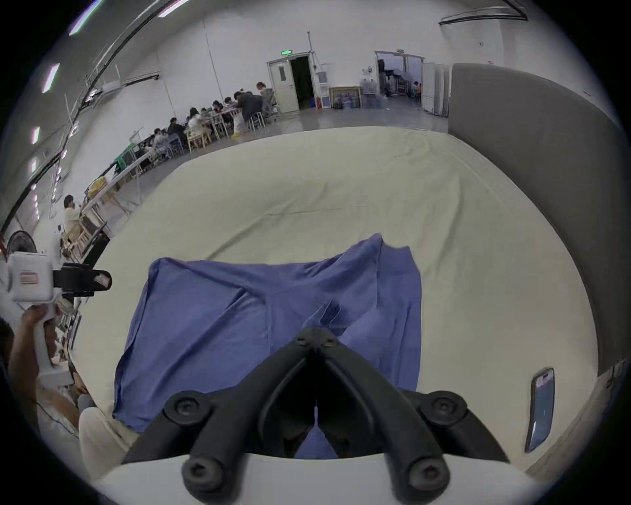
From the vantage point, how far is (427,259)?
294 millimetres

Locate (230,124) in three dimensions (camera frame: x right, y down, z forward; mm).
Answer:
(-2356, -3569, 4041)

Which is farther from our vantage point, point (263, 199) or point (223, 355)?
point (263, 199)

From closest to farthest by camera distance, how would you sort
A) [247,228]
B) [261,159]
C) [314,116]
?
[247,228], [261,159], [314,116]

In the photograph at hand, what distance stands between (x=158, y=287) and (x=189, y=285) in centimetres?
11.3

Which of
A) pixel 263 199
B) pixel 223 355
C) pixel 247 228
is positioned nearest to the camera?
pixel 223 355

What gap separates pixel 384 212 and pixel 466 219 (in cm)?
20.9

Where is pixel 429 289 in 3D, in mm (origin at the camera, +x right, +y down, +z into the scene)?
(180, 59, 258)

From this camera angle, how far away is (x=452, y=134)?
0.812 metres

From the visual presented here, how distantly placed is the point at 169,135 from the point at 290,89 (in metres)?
4.216

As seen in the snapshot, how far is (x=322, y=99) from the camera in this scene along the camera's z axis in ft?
15.842

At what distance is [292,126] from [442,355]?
4.482m

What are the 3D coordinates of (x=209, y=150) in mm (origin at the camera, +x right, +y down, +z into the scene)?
(-2532, -2446, 3555)

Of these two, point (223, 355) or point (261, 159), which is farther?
point (261, 159)

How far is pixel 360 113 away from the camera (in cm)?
390.9

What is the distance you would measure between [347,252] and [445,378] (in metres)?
0.250

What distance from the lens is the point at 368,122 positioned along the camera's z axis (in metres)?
3.120

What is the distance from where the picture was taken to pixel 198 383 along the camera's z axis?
0.202 meters

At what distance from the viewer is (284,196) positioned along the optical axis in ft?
1.593

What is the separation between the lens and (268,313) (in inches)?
10.73

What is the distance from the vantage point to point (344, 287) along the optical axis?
11.04 inches

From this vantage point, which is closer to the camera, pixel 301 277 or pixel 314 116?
pixel 301 277

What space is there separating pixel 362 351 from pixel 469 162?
0.822 meters
